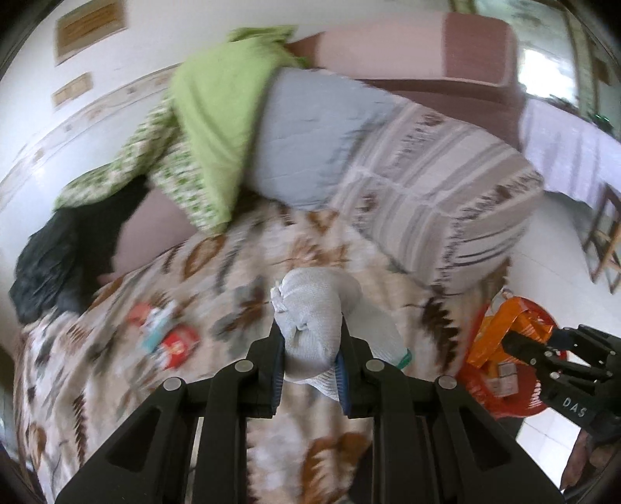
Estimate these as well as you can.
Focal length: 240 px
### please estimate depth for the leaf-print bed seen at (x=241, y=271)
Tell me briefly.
It's roughly 0.475 m from the lens.

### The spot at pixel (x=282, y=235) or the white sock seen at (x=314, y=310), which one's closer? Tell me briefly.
The white sock seen at (x=314, y=310) is closest.

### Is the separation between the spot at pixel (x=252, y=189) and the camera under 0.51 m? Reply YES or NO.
NO.

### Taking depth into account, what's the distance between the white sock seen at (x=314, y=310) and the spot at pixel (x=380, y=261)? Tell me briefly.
About 0.370 m.

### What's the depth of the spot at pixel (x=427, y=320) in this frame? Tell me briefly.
Roughly 0.325 m from the viewpoint.

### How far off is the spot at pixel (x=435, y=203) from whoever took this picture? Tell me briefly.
It's roughly 0.335 m from the lens.

